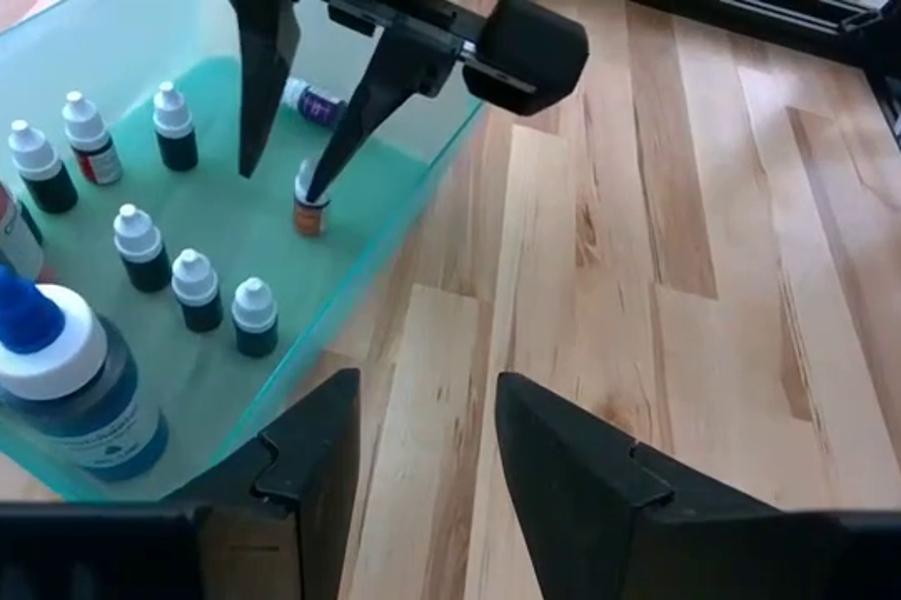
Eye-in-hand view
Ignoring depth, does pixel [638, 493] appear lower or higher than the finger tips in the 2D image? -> lower
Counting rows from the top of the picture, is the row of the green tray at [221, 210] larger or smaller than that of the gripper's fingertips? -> smaller
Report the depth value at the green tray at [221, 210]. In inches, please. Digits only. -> 11
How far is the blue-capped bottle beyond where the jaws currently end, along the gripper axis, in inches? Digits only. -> 1
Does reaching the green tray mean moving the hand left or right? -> left
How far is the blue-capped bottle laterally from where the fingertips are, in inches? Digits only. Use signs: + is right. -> -4
